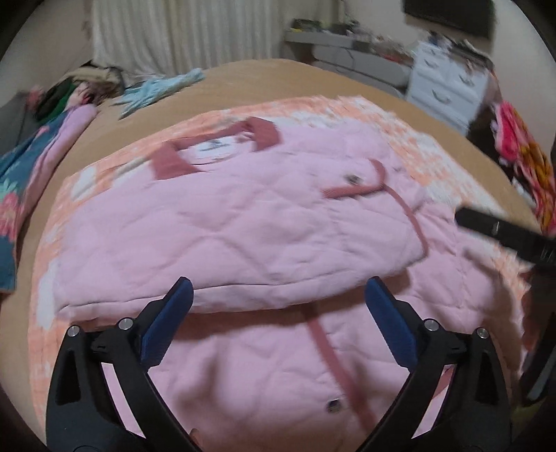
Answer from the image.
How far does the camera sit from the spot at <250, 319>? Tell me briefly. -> From where the picture was taken, the spot at <250, 319> is about 6.7 inches away.
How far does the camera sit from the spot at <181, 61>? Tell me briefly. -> From where the picture was taken, the spot at <181, 61> is about 68.4 inches away.
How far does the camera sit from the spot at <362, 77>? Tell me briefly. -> From where the picture was taken, the spot at <362, 77> is about 53.7 inches away.
